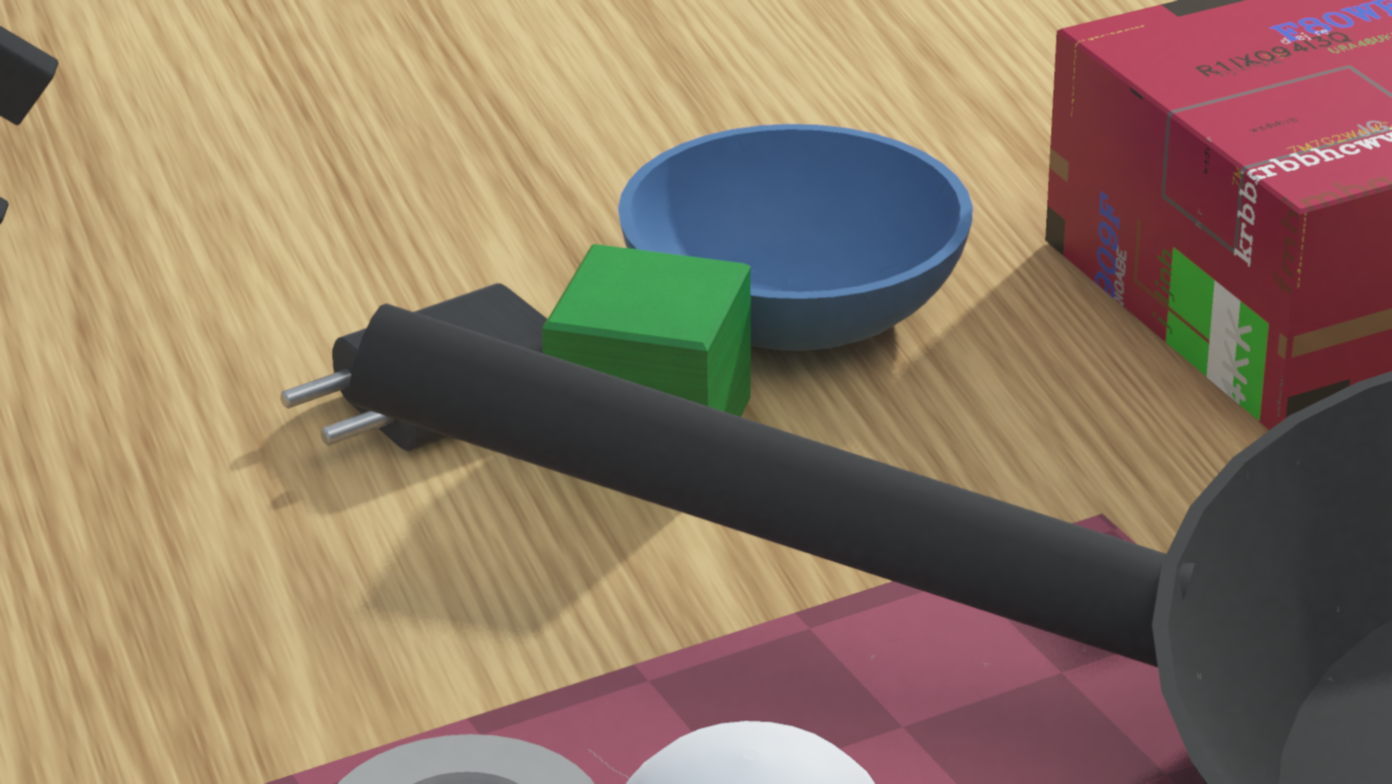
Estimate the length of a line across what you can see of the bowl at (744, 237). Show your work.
Real size ≈ 8.2 cm
Opposite edges: (623, 237), (966, 237)
Apparent size = 966 - 623 = 343 px
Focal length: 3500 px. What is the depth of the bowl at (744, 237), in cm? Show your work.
Distance from the camera = focal length × real size / apparent size = 3500 × 8.2 / 343 = 83.7 cm
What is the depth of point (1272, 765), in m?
0.69
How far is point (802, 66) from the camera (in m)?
0.97
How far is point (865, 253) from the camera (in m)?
0.87
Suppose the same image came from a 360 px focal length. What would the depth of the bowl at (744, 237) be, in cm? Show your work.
Distance from the camera = focal length × real size / apparent size = 360 × 8.2 / 343 = 8.6 cm
